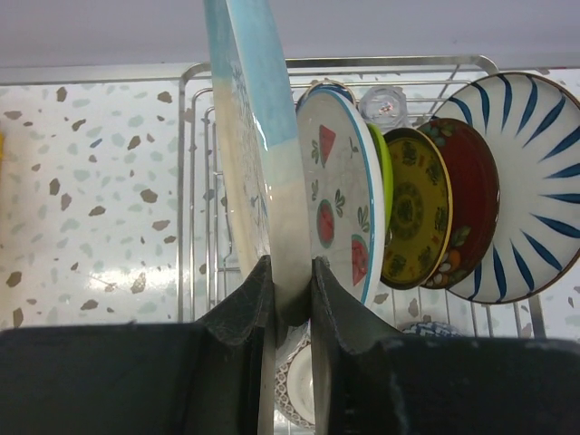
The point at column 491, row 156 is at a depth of 273 millimeters.
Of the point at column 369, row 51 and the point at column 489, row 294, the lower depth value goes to the point at column 489, row 294.
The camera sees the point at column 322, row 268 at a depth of 129 millimeters.
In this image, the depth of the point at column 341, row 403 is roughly 56 millimeters.
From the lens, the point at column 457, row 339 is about 33 millimeters away.
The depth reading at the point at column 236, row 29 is 107 millimeters.
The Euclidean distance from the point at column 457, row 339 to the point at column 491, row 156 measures 283 millimeters.
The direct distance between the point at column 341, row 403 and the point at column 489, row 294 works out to 305 millimeters.
